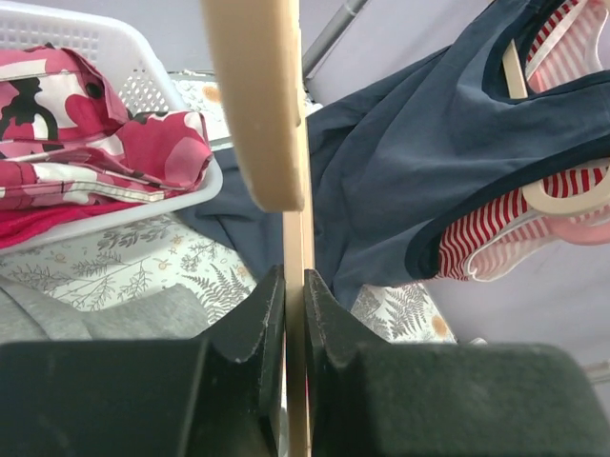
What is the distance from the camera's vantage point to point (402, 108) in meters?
0.51

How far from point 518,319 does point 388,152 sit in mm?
435

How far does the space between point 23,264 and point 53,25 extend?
0.872 feet

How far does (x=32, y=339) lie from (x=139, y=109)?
0.30 m

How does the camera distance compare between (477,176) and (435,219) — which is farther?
(435,219)

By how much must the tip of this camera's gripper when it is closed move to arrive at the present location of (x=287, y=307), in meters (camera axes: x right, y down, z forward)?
(-0.002, 0.007, -0.027)

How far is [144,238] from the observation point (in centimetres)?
45.7

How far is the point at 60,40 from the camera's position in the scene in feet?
1.40

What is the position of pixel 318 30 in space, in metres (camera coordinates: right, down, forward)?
(0.043, -0.403, 0.744)

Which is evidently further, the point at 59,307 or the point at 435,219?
the point at 435,219

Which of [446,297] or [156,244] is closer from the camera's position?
[156,244]

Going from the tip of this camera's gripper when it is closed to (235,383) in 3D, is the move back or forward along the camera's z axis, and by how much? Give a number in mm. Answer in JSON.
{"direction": "back", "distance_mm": 104}

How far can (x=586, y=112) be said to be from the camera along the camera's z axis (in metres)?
0.31

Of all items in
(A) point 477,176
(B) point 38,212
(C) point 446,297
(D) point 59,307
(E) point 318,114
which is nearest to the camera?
(B) point 38,212

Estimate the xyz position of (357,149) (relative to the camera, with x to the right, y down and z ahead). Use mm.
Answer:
(91, -125, 562)

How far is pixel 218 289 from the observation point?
48.2 centimetres

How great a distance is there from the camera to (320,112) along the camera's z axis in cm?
58.4

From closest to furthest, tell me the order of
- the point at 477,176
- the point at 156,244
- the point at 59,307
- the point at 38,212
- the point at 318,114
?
1. the point at 38,212
2. the point at 59,307
3. the point at 477,176
4. the point at 156,244
5. the point at 318,114

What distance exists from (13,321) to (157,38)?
46.2 cm

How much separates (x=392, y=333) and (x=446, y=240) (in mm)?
271

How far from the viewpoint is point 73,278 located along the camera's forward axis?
1.285 feet

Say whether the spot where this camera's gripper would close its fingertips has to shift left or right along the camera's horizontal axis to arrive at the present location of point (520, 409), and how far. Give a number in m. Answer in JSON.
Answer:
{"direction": "right", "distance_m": 0.019}

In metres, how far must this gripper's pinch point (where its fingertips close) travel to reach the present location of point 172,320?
0.28

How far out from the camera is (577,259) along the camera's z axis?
59.4 cm

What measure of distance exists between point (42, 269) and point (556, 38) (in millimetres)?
620

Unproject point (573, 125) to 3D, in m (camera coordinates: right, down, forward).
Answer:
(0.238, -0.092, 0.318)

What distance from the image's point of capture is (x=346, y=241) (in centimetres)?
58.6
